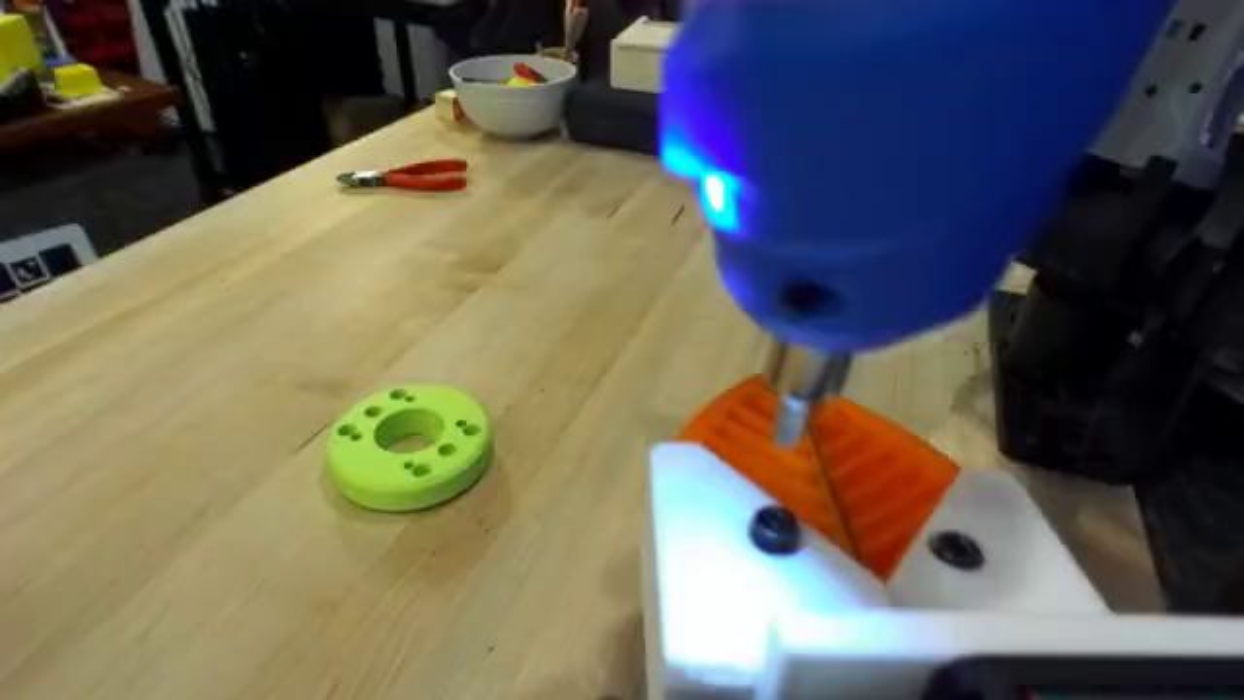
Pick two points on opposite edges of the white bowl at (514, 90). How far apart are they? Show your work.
True size: about 12.9 cm
Opposite edges: (456, 99), (565, 95)
Size in pixels = sqrt((565 - 456)^2 + (99 - 95)^2) = 109 px
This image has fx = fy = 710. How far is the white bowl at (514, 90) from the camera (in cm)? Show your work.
Distance = focal length * true size / size in pixels = 710 * 12.9 / 109 = 84.0 cm
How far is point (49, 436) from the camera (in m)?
0.415
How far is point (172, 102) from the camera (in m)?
1.430
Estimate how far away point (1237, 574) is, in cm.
24.9
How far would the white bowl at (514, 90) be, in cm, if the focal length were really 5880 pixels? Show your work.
Distance = focal length * true size / size in pixels = 5880 * 12.9 / 109 = 695.9 cm
